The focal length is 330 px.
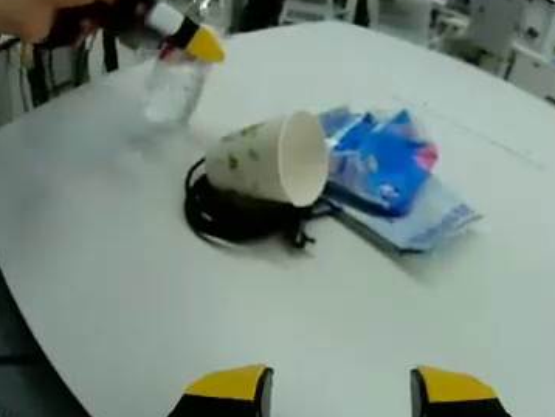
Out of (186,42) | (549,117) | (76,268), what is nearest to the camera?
(76,268)

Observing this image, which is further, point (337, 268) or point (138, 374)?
point (337, 268)

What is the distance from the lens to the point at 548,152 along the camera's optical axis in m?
0.445

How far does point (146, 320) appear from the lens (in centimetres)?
19.9

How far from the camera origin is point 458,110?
508mm

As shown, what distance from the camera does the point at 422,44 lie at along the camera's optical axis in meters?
2.089

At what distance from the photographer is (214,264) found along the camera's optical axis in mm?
237

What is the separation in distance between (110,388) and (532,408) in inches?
11.03

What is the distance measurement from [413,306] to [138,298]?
0.196m

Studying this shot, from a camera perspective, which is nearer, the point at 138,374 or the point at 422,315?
the point at 138,374

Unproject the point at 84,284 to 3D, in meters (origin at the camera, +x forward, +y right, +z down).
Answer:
(0.213, -0.148, 0.055)

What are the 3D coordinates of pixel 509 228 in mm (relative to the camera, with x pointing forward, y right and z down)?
(284, 243, 21)

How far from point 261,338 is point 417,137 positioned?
271 mm

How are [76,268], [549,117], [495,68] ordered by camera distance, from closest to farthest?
[76,268] < [549,117] < [495,68]

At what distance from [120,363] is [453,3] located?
12.606 feet

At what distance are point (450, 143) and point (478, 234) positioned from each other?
18.6 centimetres

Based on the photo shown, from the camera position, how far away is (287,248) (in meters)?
0.252

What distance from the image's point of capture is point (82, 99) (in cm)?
44.6

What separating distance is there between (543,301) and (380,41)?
0.900 metres

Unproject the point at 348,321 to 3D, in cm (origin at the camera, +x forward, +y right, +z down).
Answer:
(20.6, 4.6, 7.6)

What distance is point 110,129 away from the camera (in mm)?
377

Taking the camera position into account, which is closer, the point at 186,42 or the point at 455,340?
the point at 455,340

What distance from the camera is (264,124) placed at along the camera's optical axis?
23.5 cm
